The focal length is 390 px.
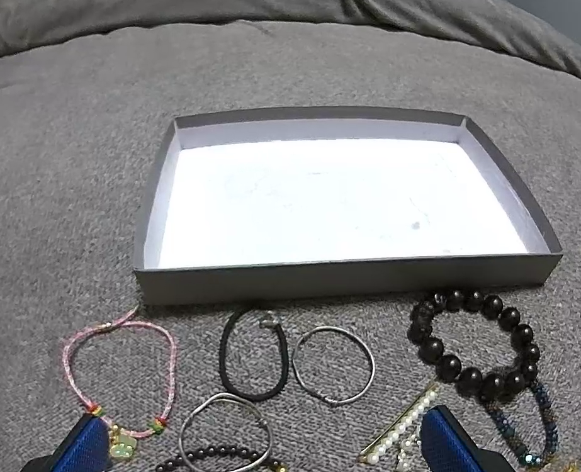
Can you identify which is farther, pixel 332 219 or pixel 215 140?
pixel 215 140

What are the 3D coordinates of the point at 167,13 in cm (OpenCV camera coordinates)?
(-22.7, -45.2, 65.1)

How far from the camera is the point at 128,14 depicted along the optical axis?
64.4cm

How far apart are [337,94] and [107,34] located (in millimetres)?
515

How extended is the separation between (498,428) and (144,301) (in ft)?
0.764

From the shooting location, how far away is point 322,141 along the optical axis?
0.369m

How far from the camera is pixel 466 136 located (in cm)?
36.5

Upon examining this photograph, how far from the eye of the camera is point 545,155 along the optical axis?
1.308 ft

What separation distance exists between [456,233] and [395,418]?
0.160m

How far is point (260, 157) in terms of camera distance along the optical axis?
348 millimetres

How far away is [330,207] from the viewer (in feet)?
1.000

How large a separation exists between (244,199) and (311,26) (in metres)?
0.506

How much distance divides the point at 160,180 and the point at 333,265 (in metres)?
0.156

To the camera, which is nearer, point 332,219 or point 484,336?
point 484,336

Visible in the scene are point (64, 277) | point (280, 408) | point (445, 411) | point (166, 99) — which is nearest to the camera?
point (445, 411)

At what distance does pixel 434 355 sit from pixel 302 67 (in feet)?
1.413

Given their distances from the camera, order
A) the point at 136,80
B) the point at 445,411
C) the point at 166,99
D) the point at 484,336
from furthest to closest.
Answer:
the point at 136,80, the point at 166,99, the point at 484,336, the point at 445,411

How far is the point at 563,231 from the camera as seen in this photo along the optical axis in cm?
30.2

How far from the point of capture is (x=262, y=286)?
0.736 feet

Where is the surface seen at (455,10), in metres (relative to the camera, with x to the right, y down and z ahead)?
(0.343, -0.487, 0.661)

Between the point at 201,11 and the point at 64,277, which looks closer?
the point at 64,277

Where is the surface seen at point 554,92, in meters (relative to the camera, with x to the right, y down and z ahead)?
(0.499, -0.299, 0.580)

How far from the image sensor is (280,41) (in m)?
0.583
